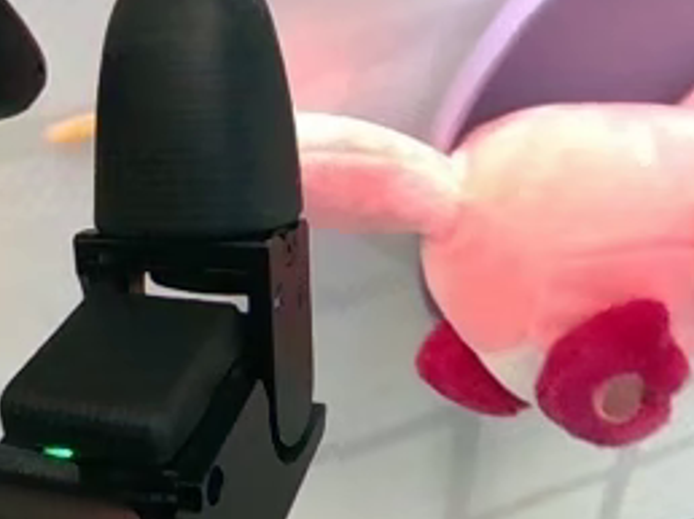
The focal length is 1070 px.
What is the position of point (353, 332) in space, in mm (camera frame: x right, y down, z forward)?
(1, 26, 380)

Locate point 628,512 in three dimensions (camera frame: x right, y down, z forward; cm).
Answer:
(14.0, 12.8, 56.2)

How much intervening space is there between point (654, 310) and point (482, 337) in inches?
1.65

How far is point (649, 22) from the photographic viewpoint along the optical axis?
0.330 meters

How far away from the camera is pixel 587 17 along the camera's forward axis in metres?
0.319

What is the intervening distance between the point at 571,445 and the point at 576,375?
247 millimetres

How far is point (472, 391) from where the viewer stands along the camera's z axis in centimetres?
30.5

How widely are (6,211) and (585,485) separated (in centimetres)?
34.3

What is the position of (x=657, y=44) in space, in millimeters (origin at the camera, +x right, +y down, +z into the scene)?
(91, -64, 336)

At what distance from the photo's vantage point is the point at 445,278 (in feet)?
0.929

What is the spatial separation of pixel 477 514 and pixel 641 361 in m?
0.265

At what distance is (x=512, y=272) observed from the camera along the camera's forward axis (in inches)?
10.69

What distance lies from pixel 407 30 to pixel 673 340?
0.367 ft

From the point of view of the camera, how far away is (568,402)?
0.877ft

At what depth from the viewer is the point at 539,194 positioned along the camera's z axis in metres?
0.269

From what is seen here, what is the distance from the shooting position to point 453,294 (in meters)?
0.283

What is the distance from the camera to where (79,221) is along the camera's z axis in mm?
295

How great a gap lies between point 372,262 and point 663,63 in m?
0.107
